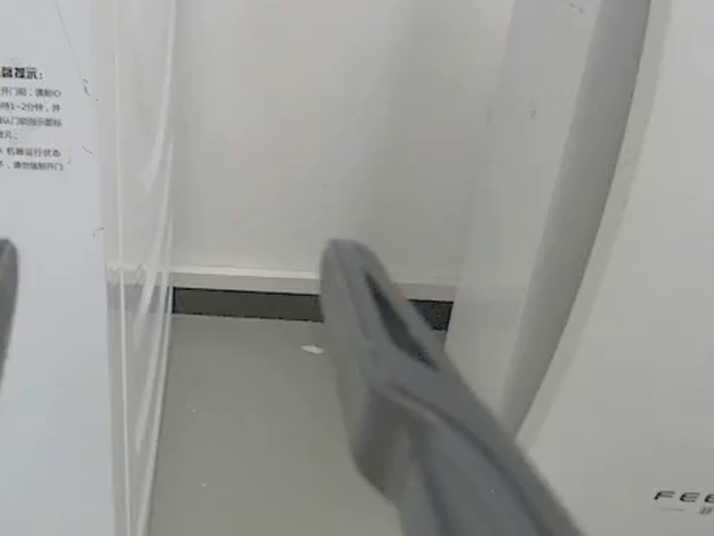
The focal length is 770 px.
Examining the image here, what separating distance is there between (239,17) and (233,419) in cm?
43.9

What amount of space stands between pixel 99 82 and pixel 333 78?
572 mm

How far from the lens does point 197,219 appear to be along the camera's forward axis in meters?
0.93

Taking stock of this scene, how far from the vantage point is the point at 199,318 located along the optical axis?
1.01m

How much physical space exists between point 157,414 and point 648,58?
0.50m

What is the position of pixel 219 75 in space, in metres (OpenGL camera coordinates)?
(-0.148, 0.215, -0.832)

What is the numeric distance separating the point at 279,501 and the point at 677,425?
1.138ft

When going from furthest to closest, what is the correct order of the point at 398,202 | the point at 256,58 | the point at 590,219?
the point at 398,202
the point at 256,58
the point at 590,219

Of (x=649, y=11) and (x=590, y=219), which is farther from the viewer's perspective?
(x=590, y=219)

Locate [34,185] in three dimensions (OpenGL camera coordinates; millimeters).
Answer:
(-137, 36, -310)

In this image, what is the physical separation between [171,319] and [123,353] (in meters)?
0.59

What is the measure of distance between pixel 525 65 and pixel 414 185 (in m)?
0.30

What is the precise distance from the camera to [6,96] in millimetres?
288

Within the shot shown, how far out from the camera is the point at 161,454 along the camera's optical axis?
31.04 inches

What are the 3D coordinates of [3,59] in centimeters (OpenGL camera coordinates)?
(-13.9, 8.4, -28.0)

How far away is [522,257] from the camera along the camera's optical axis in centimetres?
64.4

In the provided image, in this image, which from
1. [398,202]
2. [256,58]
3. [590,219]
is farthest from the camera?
[398,202]

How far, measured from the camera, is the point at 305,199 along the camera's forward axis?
92.7 cm

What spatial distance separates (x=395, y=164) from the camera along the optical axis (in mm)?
911

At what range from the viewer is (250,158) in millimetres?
892

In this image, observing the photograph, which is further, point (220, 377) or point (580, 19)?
point (220, 377)

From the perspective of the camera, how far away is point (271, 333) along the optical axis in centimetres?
99.9

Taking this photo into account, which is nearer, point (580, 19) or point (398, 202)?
point (580, 19)
